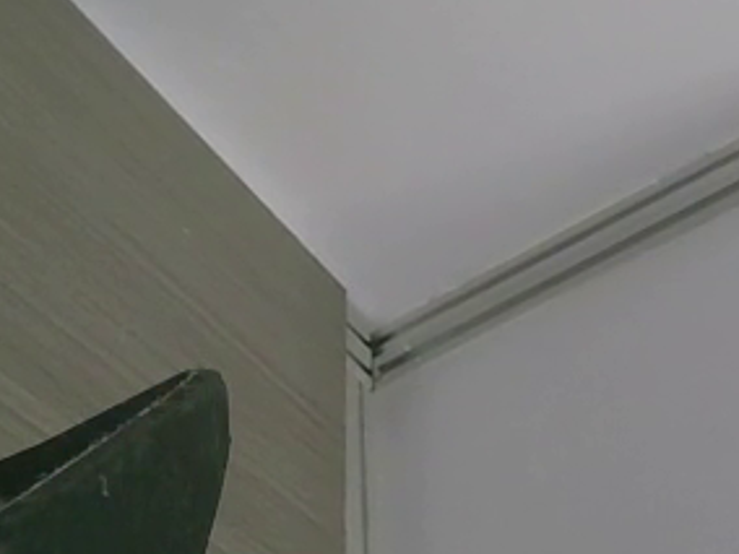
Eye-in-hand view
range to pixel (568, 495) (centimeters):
62.8
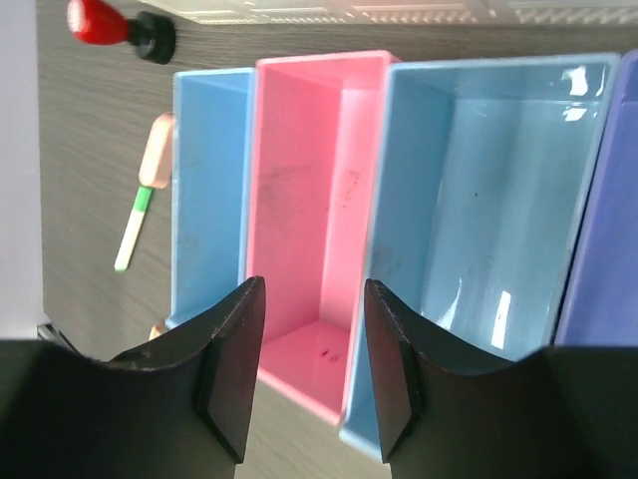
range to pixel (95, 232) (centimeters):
49.3
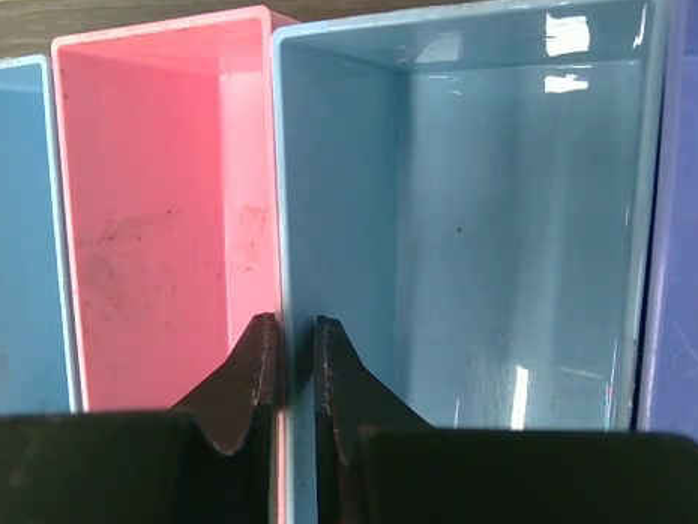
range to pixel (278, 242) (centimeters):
13.2
